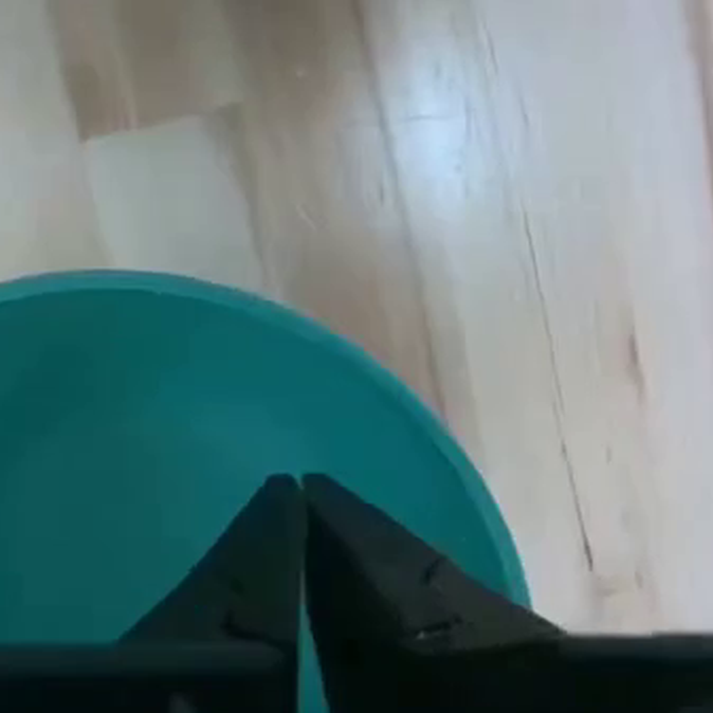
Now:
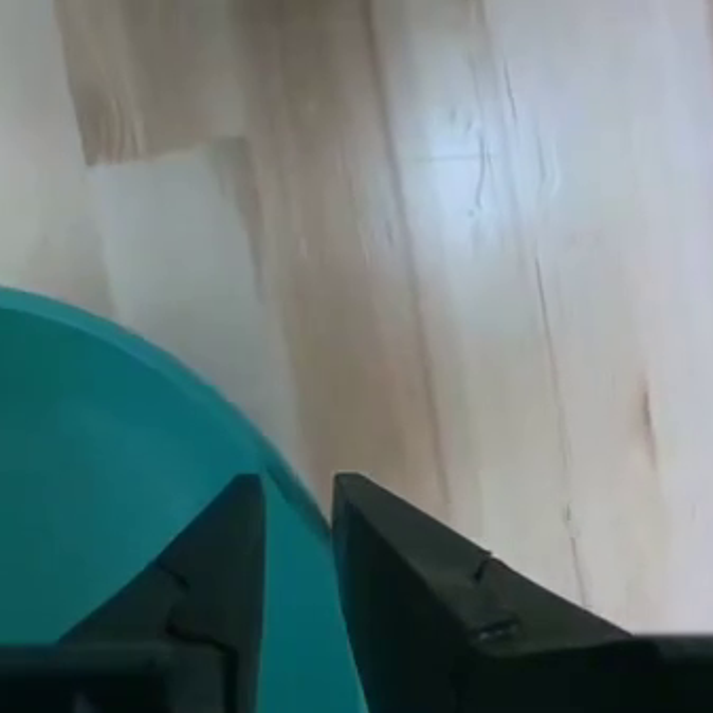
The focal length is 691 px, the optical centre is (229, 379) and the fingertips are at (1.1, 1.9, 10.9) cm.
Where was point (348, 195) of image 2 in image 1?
[340, 157]
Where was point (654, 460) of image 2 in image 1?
[642, 397]
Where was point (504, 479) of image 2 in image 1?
[503, 423]
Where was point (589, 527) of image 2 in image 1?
[584, 461]
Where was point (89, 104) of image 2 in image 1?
[80, 82]
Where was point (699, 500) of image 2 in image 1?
[685, 435]
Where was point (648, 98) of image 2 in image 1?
[622, 48]
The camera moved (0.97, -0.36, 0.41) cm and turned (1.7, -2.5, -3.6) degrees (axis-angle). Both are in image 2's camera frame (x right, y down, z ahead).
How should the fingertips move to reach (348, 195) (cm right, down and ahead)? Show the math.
Match in image 1: (340, 157)
Lens distortion: small
Without the rotation = (340, 157) rotated by (-1.7, 2.5, 3.6) degrees = (383, 186)
Disparity in x = 383 - 348 = 35 px
Pixels from centre = 383 - 229 = 154 px
Depth = (focal length * move right - pixels from centre * move ahead) / disparity = (691 * 0.97 - 154 * 0.41) / 35 = (670.27 - 63.14) / 35 = 607.13 / 35 = 17.3 cm
Right of the camera = (x - centre x) * depth / focal length = (348 - 229) * 17.3 / 691 = 3.0 cm
Down from the camera = (y - centre y) * depth / focal length = (195 - 379) * 17.3 / 691 = -4.6 cm
From the fingertips = (right, down, depth) - fingertips = (3.0, -4.6, 17.3) - (1.1, 1.9, 10.9) = (1.9, -6.5, 6.4) cm
Between the fingers? no
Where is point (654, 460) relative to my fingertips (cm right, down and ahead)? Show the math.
Match in image 1: (642, 397)
Lens distortion: small
Without the rotation = (642, 397) rotated by (-1.7, 2.5, 3.6) degrees = (682, 446)
Disparity in x = 682 - 654 = 28 px
Pixels from centre = 682 - 229 = 453 px
Depth = (focal length * move right - pixels from centre * move ahead) / disparity = (691 * 0.97 - 453 * 0.41) / 28 = (670.27 - 185.73) / 28 = 484.54 / 28 = 17.3 cm
Right of the camera ≈ 10.8 cm
Down from the camera ≈ 2.0 cm
From the fingertips = (right, down, depth) - fingertips = (10.8, 2.0, 17.3) - (1.1, 1.9, 10.9) = (9.7, 0.1, 6.4) cm
Between the fingers? no
